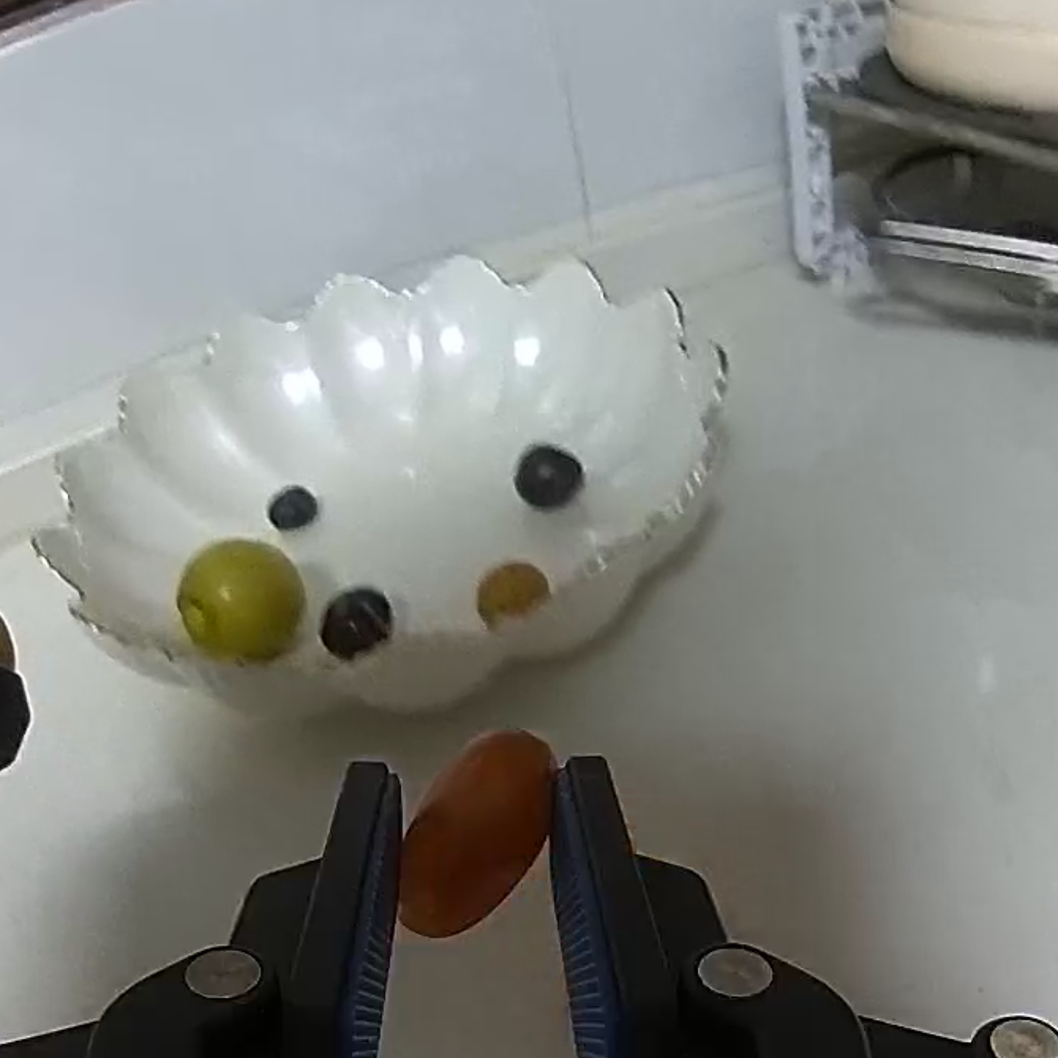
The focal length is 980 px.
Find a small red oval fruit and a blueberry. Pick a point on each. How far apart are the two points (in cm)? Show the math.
Small red oval fruit: pixel (472, 839), depth ~ 11.9 cm
Blueberry: pixel (551, 476), depth ~ 40.3 cm
Gap in the image plane ~ 6.8 cm
Depth gap = 40.3 - 11.9 = 28.4 cm
Total distance = sqrt(gap in the image plane**2 + depth gap**2) = sqrt(6.8**2 + 28.4**2) = 29.2 cm
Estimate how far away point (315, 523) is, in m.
0.442
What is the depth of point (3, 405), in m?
0.476
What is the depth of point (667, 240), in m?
0.553
